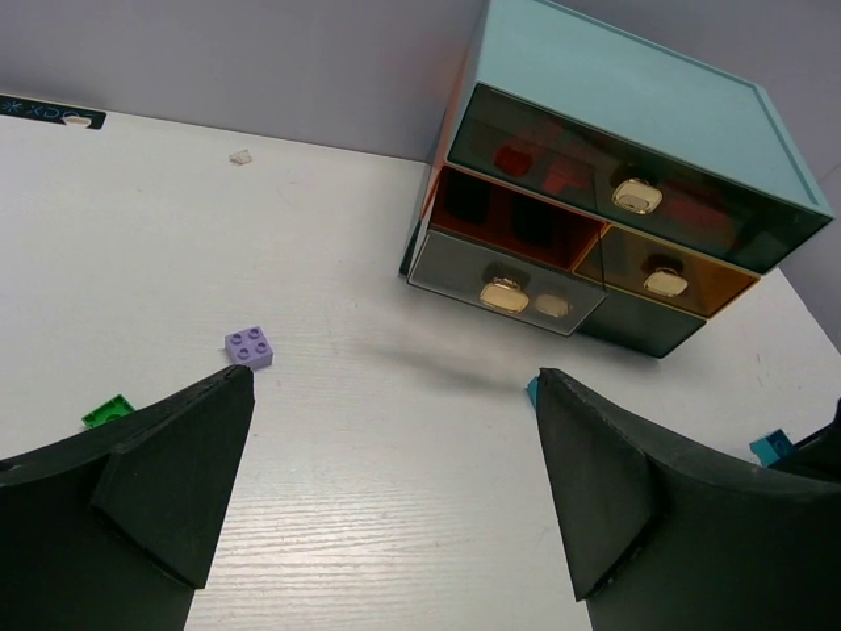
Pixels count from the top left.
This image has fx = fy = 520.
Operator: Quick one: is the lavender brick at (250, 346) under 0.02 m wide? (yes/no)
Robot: No
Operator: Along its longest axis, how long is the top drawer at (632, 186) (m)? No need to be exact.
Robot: 0.32 m
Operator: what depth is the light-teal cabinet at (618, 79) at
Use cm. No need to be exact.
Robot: 48 cm
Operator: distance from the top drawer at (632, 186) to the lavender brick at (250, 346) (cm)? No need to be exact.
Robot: 35 cm
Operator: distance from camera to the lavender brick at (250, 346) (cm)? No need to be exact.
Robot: 45 cm
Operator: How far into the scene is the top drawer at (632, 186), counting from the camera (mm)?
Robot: 428 mm
